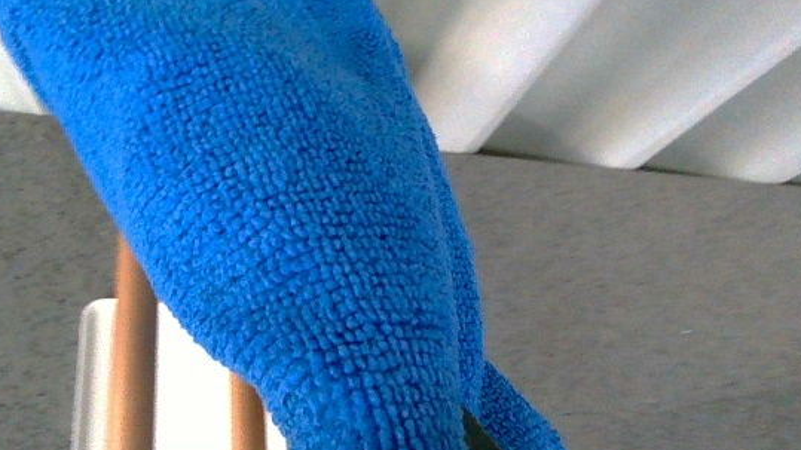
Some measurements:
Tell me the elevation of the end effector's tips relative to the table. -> Around 0.233 m.
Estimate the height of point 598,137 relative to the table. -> Around 0.018 m.
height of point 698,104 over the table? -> Around 0.090 m.
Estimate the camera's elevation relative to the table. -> Around 0.328 m.
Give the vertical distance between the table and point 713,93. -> Around 0.102 m.
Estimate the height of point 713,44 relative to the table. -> Around 0.124 m.
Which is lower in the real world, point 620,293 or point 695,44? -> Point 620,293.
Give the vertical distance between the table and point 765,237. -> Around 0.000 m.
